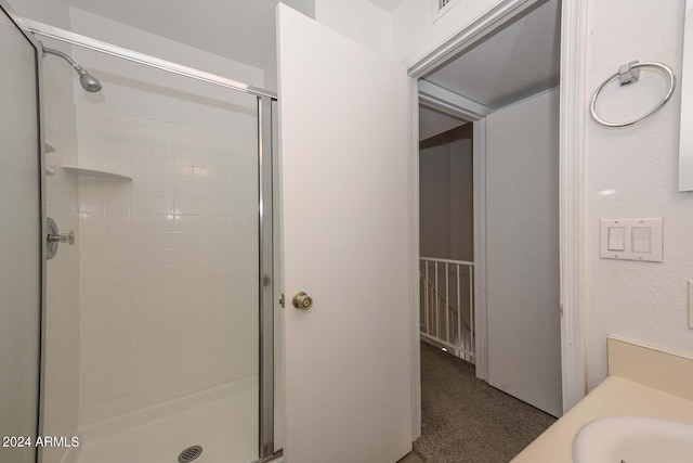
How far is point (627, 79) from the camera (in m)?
0.665
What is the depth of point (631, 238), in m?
0.677
